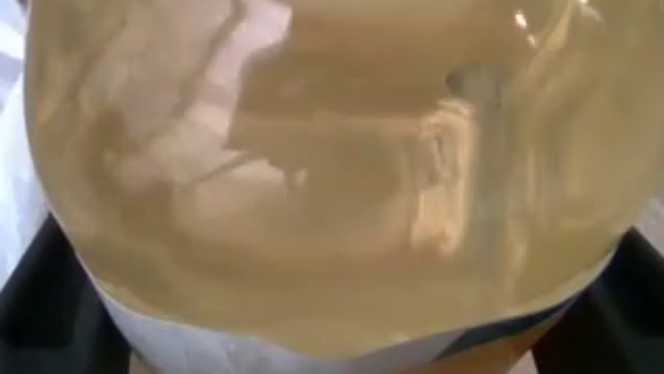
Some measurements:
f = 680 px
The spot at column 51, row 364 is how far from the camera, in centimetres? 7.7 centimetres.
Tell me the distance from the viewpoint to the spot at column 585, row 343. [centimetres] 8.8 centimetres.
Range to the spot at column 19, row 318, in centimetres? 8.4 centimetres.
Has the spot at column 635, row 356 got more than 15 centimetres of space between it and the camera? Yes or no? No.
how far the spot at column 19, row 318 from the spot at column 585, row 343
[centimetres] 7.1 centimetres.
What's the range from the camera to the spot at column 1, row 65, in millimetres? 330 millimetres.
